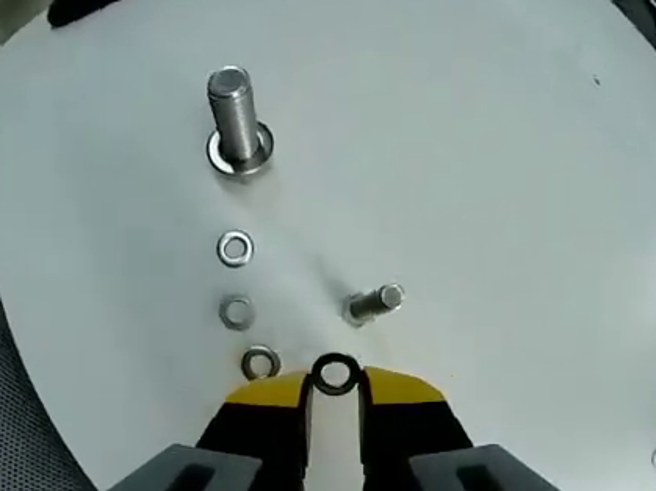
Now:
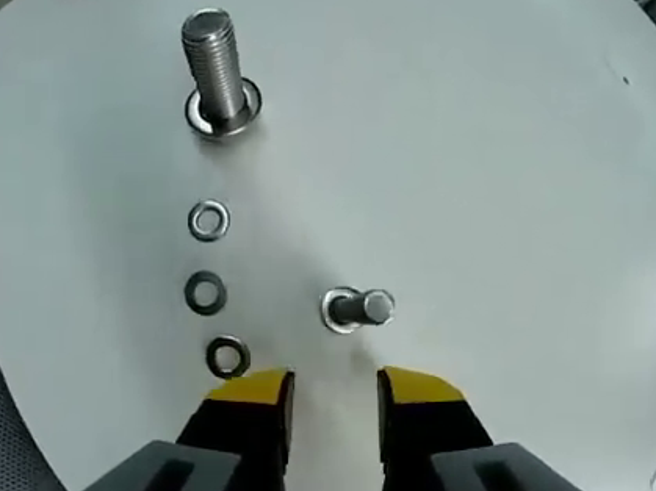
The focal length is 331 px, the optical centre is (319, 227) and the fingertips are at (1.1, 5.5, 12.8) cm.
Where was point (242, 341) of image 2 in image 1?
[272, 350]
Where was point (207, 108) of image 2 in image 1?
[227, 152]
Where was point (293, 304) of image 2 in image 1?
[314, 310]
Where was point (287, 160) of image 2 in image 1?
[299, 190]
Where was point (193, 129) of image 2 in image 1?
[214, 167]
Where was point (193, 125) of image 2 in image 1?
[214, 165]
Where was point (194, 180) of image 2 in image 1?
[218, 214]
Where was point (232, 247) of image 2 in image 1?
[257, 269]
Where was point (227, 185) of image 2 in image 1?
[249, 217]
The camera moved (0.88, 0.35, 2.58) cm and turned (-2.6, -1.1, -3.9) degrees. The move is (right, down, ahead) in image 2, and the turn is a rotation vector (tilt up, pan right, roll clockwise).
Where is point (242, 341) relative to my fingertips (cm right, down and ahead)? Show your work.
In image 1: (272, 350)
Lens distortion: small
Without the rotation = (272, 350) rotated by (2.6, 1.1, 3.9) degrees = (272, 330)
Disparity in x = 272 − 242 = 30 px
Pixels from centre = 272 − 319 = -47 px
Depth = (focal length × move right − pixels from centre × move ahead) ÷ disparity = (331 × 0.88 − (-47) × 2.58) ÷ 30 = (291.28 − (-121.26)) ÷ 30 = 412.54 ÷ 30 = 13.8 cm
Right of the camera ≈ -3.4 cm
Down from the camera ≈ 5.1 cm
Offset = (right, down, depth) − fingertips = (-3.4, 5.1, 13.8) − (1.1, 5.5, 12.8) = (-4.5, -0.4, 1.0) cm
Between the fingers? maybe
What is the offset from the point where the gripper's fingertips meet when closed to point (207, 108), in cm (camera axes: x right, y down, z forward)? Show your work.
In image 1: (227, 152)
Lens distortion: too large to triangulate
Estimated depth ≈ 13.4 cm
Right of the camera ≈ -5.0 cm
Down from the camera ≈ -5.3 cm
Offset = (right, down, depth) − fingertips = (-5.0, -5.3, 13.4) − (1.1, 5.5, 12.8) = (-6.1, -10.8, 0.6) cm
Between the fingers? no
